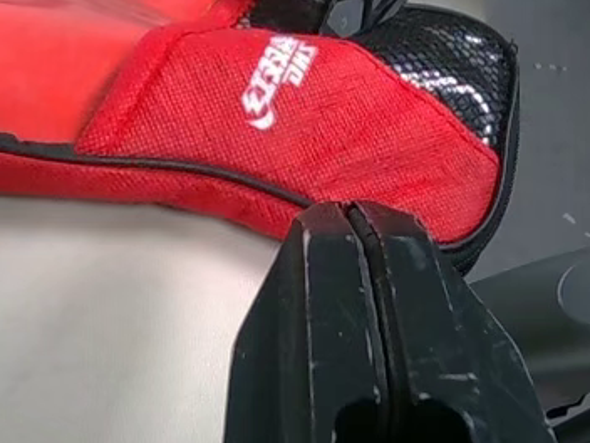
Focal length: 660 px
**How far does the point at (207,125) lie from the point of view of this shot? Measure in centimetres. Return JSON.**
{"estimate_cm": 18.4}

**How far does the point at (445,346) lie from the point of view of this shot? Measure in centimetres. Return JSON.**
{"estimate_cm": 6.5}

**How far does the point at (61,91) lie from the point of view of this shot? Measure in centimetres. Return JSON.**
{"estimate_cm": 19.9}

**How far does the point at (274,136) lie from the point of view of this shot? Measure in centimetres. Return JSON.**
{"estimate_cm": 18.7}

